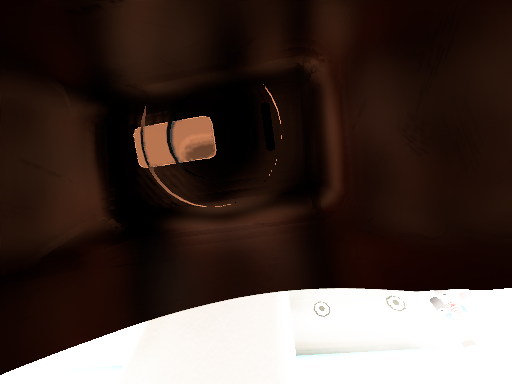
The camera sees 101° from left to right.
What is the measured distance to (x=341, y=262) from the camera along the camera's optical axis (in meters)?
0.023

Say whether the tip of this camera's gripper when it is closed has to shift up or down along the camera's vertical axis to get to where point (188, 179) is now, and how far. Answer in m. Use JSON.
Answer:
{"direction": "up", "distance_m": 0.017}

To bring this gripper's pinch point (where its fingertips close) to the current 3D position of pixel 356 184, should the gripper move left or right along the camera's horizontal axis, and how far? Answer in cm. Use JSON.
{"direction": "right", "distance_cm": 2.0}

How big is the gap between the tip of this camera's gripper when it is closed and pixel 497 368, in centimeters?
237.3

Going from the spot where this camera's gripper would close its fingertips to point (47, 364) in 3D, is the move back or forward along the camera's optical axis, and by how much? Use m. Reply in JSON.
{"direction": "forward", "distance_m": 0.059}

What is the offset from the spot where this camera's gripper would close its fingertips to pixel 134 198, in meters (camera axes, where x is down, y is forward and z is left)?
(-0.012, -0.094, 0.038)

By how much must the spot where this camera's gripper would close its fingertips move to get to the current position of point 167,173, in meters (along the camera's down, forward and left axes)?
(-0.019, -0.095, 0.027)

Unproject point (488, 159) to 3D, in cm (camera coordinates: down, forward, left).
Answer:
(-0.3, 1.7, -1.9)

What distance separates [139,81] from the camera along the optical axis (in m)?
0.054

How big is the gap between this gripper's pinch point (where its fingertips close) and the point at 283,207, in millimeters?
102

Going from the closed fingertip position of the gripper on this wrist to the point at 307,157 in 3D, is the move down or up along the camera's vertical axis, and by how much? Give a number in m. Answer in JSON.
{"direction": "up", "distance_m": 0.023}

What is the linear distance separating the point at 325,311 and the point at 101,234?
66mm

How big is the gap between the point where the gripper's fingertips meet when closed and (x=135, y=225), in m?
0.103

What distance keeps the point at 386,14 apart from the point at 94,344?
4.05 inches

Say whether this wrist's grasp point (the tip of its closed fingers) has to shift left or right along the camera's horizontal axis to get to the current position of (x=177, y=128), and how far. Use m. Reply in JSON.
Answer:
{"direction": "left", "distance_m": 0.024}

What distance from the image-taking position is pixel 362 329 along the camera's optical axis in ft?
0.183

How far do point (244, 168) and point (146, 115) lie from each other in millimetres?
33

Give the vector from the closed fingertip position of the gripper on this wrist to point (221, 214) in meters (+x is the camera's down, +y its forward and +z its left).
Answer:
(-0.007, -0.099, 0.011)

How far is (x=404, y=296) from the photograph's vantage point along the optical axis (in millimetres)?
61

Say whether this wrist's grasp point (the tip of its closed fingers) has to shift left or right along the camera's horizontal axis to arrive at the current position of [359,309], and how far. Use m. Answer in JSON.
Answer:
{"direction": "right", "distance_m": 0.029}
